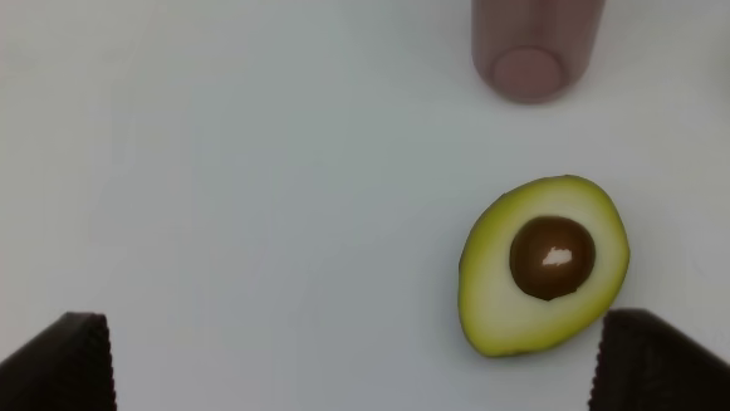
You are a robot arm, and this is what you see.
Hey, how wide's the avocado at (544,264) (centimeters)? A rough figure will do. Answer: around 7 centimeters
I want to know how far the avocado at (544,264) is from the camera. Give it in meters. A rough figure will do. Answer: around 0.29 meters
